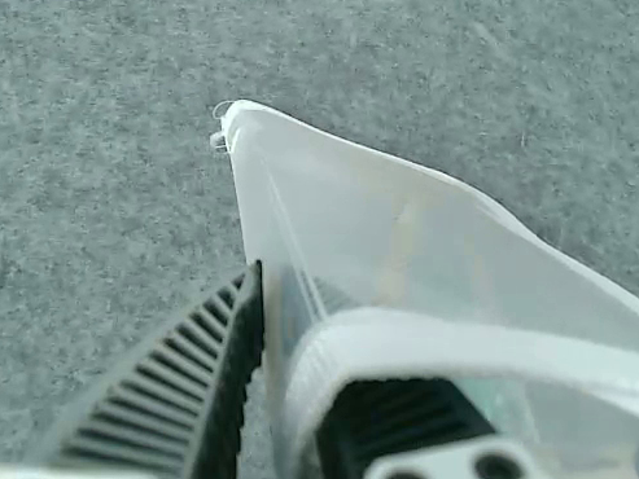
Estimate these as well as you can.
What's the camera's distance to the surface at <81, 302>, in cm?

The camera is 26.2 cm from the surface at <81, 302>.

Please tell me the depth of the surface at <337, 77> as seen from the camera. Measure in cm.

30.6 cm or so.

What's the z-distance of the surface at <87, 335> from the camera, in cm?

25.8 cm.

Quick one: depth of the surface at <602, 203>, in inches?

About 11.9 in from the camera.

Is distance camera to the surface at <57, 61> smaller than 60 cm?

yes

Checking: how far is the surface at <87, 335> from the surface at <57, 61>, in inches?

Best guess: 5.4 in.

